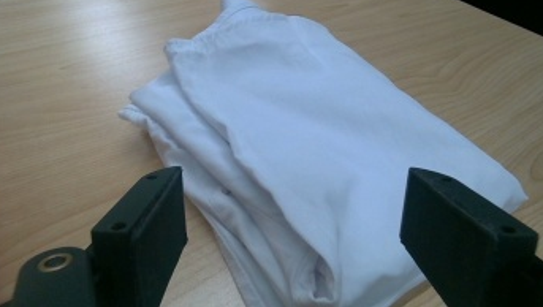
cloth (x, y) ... <301, 136>
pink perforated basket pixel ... no pink perforated basket in this image
